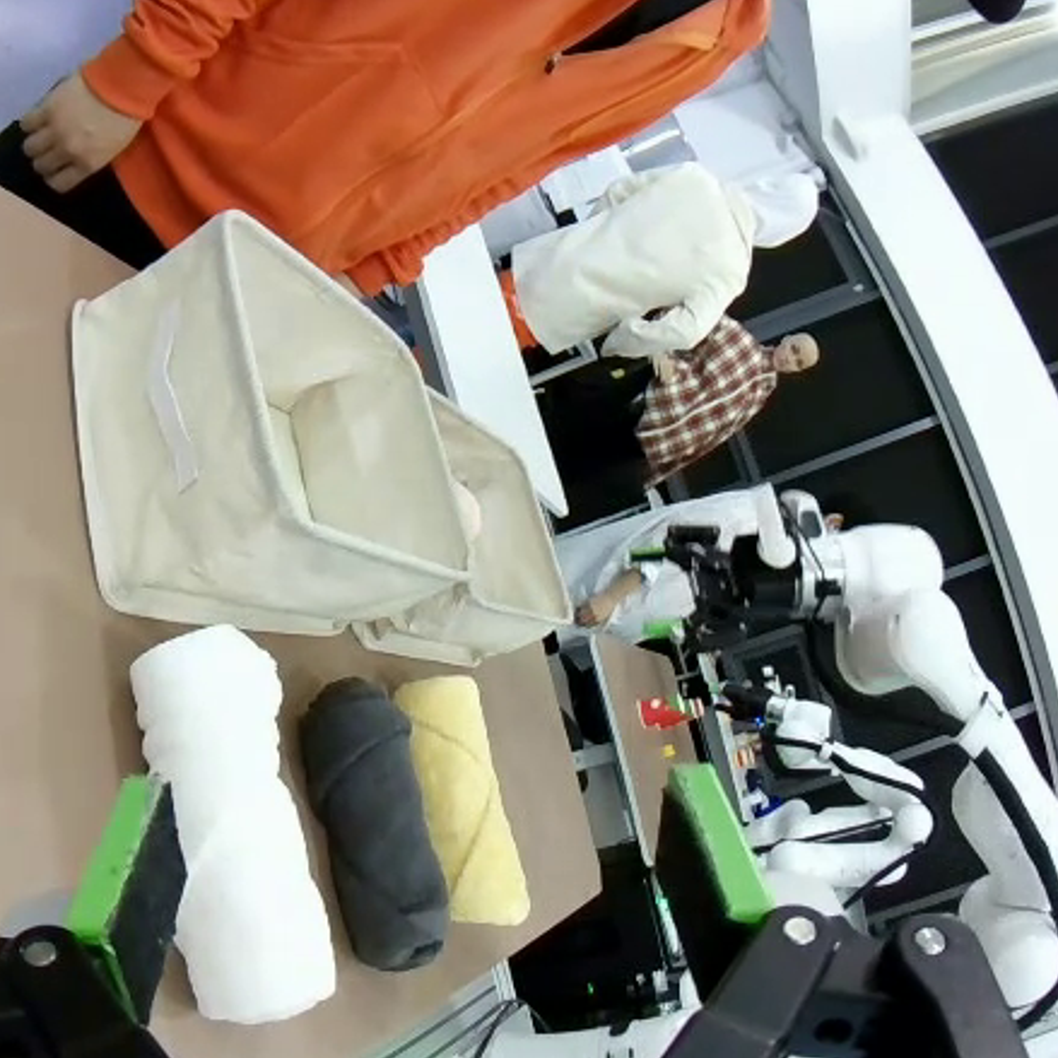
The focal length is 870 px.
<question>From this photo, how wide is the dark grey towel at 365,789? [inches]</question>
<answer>3 inches, roughly.</answer>
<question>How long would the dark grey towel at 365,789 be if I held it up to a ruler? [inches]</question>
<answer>Roughly 8 inches.</answer>
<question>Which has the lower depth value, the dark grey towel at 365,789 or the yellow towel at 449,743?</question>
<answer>The nearer one is the dark grey towel.</answer>
